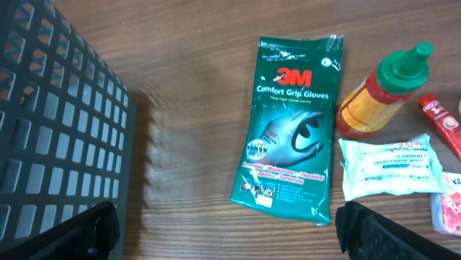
Operator: Does the bottle fit in 10 centimetres of space side to side?
Robot: yes
Operator: Tell me the distance between the camera and the green ribbed lid. A rough figure will do.
Robot: approximately 21 centimetres
Operator: Please report the distance between the lens and the bottle. A rough figure will do.
Robot: approximately 26 centimetres
